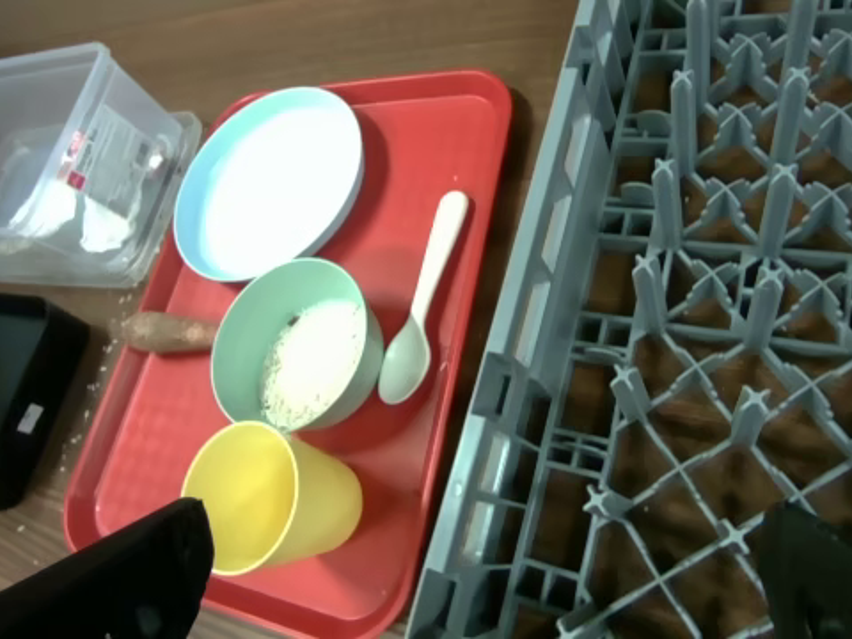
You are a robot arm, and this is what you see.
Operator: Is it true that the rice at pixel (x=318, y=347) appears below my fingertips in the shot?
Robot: No.
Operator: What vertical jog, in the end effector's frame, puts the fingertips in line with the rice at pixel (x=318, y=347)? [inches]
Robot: It's 4.5 in down in the gripper's frame.
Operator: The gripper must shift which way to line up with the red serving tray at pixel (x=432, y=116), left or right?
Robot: Left!
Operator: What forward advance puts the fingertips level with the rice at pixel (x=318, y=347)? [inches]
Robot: 11.3 in.
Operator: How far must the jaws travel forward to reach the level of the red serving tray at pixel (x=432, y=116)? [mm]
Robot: Approx. 414 mm.
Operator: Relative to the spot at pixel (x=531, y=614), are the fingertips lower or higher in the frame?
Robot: In the frame, the fingertips appear higher than the spot at pixel (x=531, y=614).
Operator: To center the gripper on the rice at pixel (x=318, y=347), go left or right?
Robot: Left, I think.
